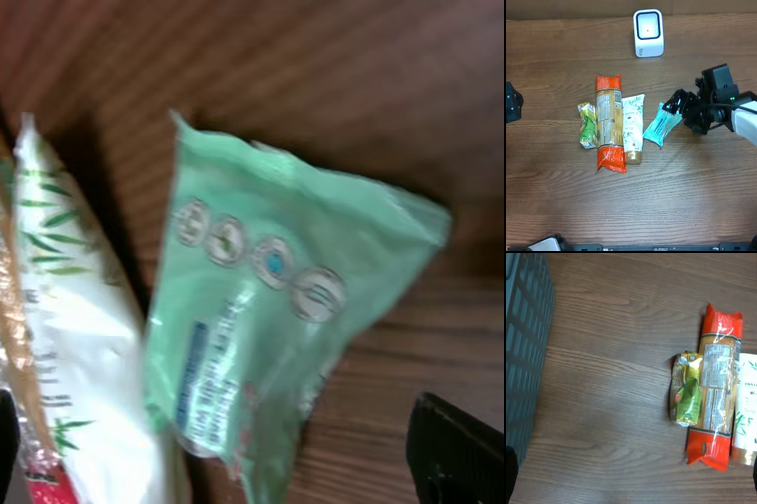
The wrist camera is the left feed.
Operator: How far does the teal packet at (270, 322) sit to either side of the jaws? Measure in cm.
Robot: Taken left-right from the claw, the teal packet at (270, 322) is located 1.7 centimeters to the right.
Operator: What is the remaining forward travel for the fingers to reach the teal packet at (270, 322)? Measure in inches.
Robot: The forward offset of the teal packet at (270, 322) from the gripper's fingertips along the approach axis is 1.3 inches.
